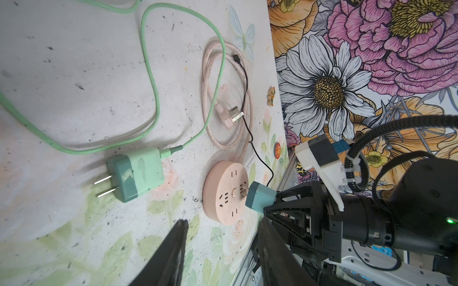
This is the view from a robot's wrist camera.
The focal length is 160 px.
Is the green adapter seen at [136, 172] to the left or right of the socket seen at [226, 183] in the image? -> left
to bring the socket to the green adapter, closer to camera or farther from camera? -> closer
